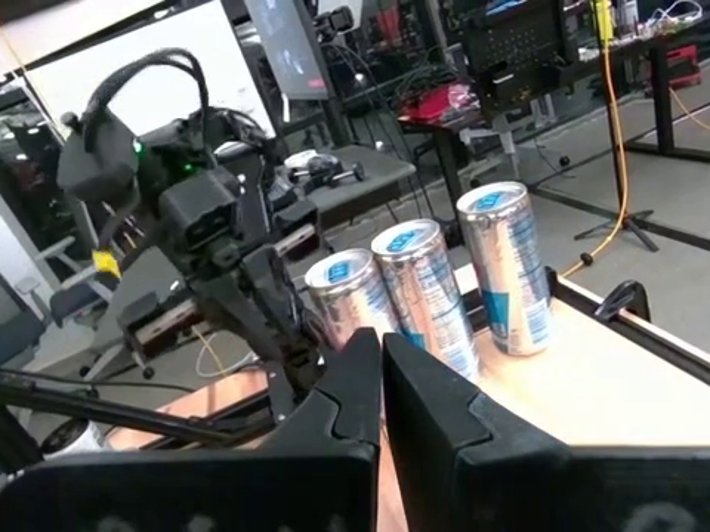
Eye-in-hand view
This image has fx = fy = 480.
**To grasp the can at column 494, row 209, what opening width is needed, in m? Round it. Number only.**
0.05

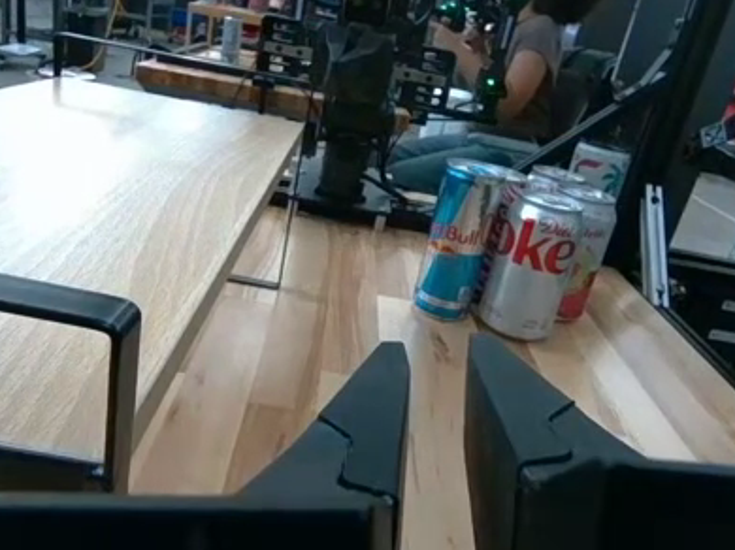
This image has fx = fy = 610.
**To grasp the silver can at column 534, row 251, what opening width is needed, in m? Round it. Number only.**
0.07

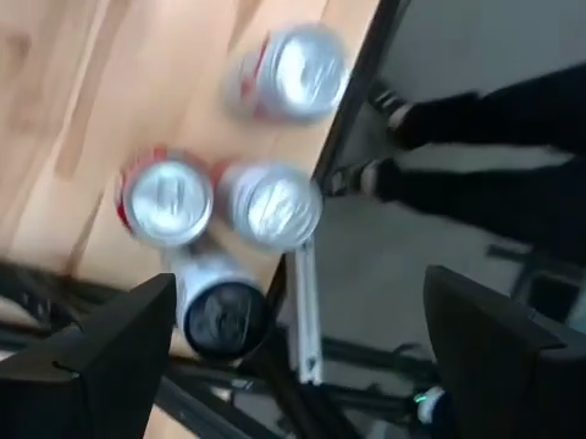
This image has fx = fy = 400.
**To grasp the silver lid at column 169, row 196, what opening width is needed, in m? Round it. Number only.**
0.05

